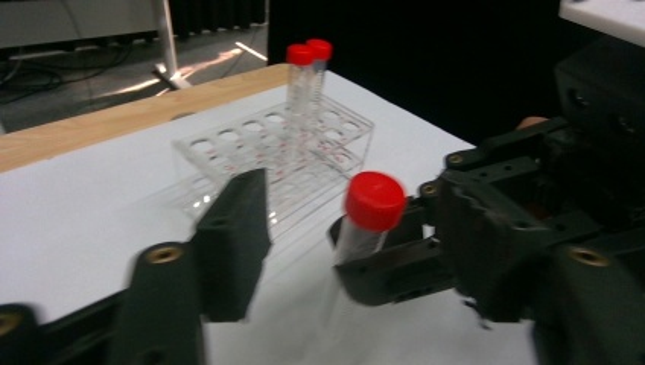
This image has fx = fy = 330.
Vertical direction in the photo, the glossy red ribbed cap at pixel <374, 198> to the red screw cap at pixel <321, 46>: up.
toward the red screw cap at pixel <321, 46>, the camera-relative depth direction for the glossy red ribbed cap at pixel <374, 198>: farther
